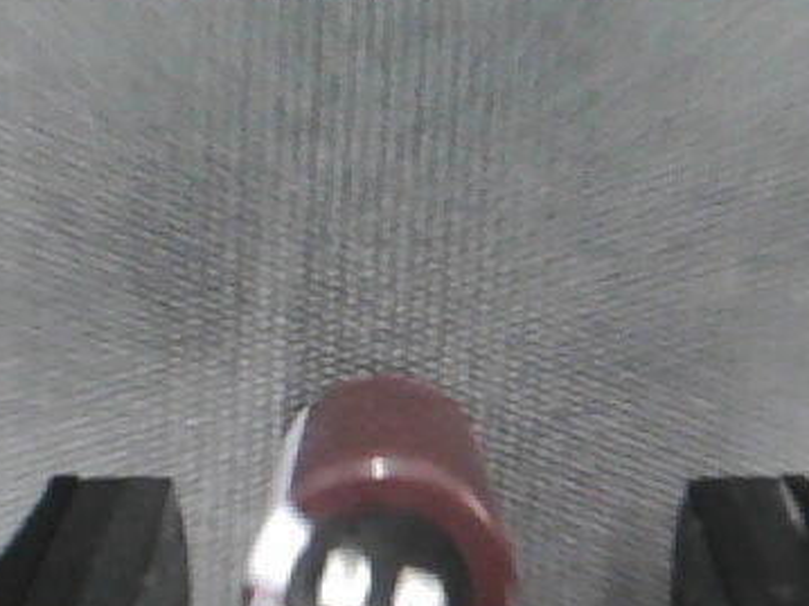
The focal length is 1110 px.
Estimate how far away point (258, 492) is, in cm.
16.2
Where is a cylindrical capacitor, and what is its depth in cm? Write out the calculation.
Position in the image: (379, 566)
Edges: (248, 595), (497, 514)
Size in pixels = √((497 - 248)² + (595 - 514)²) = 262 px
Physical size ≈ 2.5 cm
Depth = focal length · physical size / size in pixels = 1110 · 2.5 / 262 = 10.6 cm
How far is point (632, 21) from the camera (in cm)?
15.6
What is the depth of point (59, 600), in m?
0.090
